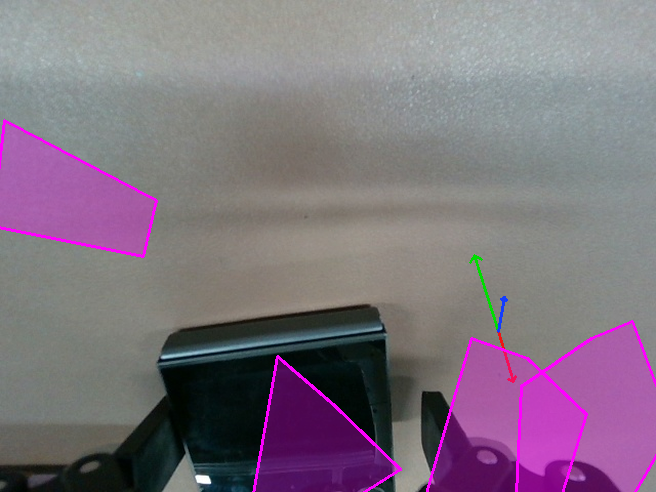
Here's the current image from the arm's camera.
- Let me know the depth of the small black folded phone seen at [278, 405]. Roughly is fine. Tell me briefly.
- About 5 in.
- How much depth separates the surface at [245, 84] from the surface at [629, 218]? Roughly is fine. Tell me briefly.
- Close to 1 in.
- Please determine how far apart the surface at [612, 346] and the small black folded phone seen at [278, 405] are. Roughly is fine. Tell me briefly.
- Estimated: 5 in.
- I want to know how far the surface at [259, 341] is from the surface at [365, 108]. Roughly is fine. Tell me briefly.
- Roughly 3 in in a straight line.
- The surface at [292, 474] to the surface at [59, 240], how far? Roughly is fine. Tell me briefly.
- Just about 4 in.
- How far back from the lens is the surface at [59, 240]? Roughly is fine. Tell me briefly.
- Around 5 in.
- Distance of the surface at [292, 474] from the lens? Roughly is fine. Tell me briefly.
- Close to 6 in.
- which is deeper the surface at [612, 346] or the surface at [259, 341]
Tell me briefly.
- Looks like the surface at [612, 346].
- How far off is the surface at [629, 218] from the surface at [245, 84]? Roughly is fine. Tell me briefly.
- ~5 in
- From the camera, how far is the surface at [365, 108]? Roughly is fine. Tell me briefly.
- Roughly 4 in from the viewpoint.
